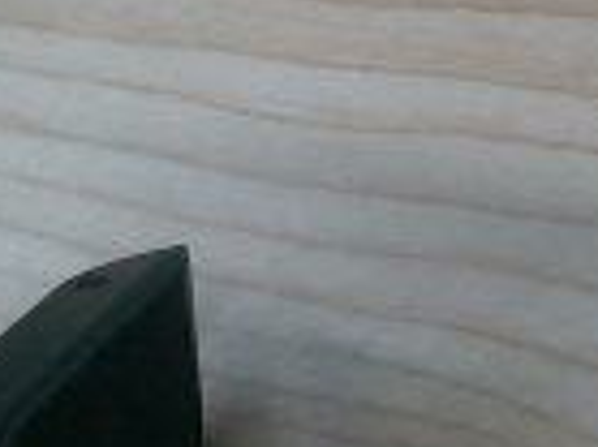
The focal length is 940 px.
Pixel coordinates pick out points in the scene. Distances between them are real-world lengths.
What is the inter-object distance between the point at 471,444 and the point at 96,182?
5.8cm

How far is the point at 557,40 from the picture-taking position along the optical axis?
12.6 cm

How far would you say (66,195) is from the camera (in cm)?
12.5

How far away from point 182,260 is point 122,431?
0.061 ft

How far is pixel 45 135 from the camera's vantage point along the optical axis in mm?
130

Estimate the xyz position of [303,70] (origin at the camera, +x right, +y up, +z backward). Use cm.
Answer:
(0.1, 2.1, -13.0)

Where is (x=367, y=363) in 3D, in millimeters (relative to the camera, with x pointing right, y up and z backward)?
(8, -16, -107)

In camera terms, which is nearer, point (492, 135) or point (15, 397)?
point (15, 397)

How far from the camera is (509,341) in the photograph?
10.5 centimetres

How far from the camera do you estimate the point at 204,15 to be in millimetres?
137

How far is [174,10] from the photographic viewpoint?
13.8 cm

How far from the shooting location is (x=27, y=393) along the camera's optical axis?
6.8cm

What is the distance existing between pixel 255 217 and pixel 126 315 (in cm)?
4.1

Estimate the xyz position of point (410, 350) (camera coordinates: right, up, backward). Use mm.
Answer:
(13, -15, -106)

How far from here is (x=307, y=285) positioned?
113mm

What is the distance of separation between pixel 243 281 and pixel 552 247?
37 millimetres

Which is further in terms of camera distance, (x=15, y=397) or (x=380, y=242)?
(x=380, y=242)

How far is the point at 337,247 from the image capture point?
115mm

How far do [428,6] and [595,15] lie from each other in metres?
0.024

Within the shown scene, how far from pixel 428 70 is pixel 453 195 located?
20 millimetres
